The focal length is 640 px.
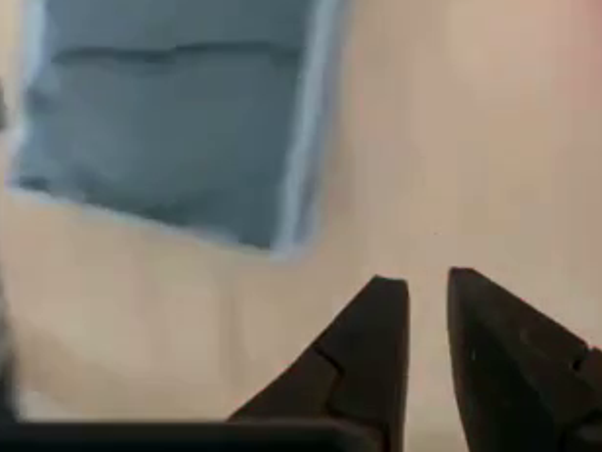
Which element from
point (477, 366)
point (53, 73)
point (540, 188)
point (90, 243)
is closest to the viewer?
point (477, 366)

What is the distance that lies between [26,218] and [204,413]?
0.406 ft

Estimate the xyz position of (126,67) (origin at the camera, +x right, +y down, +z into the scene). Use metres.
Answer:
(-0.067, -0.062, 0.251)

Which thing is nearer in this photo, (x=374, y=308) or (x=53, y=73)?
(x=374, y=308)

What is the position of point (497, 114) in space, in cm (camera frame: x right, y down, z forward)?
(7.2, -4.1, 22.4)

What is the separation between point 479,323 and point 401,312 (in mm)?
11

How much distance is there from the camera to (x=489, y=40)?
221 millimetres

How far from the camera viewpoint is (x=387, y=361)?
0.234ft

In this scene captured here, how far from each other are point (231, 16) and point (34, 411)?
217 mm

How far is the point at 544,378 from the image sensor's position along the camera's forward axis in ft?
0.217

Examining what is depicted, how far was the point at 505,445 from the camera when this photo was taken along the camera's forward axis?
0.077 meters

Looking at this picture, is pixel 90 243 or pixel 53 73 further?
pixel 90 243

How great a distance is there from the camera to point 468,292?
9.4cm

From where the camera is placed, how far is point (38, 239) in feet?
1.022

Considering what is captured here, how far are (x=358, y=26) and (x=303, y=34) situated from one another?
0.083 ft

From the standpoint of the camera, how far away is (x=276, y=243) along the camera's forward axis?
0.240 meters

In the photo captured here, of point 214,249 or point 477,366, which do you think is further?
point 214,249

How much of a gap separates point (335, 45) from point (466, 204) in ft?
0.255

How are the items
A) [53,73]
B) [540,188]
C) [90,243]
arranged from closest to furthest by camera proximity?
1. [540,188]
2. [53,73]
3. [90,243]

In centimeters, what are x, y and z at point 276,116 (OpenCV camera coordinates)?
(-0.9, -4.1, 23.7)

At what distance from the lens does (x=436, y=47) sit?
0.229 meters

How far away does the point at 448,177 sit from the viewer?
23.4 centimetres

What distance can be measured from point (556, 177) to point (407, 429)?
11.5 centimetres
